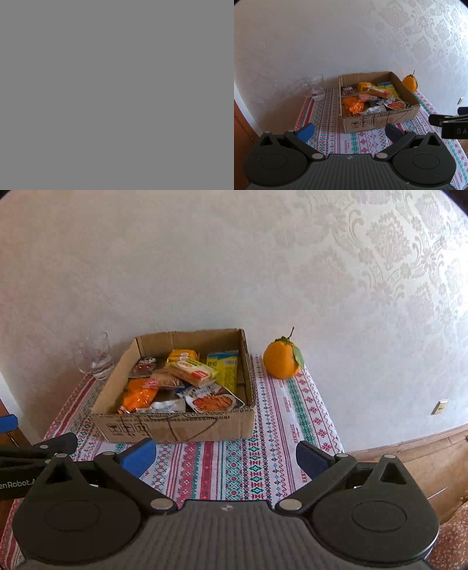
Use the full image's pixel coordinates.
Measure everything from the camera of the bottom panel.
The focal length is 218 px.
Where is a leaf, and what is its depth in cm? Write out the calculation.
Pixel: (298, 356)
Edge pixels: (294, 345), (302, 368)
Apparent span = √((302 - 294)² + (368 - 345)²) = 24 px
True span ≈ 4.9 cm
Depth = focal length · true span / apparent span = 218 · 4.9 / 24 = 44.5 cm
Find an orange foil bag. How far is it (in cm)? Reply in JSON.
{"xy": [137, 396], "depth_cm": 36.7}
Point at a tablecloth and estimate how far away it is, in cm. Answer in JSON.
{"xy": [257, 467], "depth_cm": 29.4}
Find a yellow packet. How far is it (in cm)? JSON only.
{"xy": [194, 370], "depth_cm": 37.9}
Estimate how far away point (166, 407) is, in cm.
34.8
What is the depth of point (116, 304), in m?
0.438
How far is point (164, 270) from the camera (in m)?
0.401
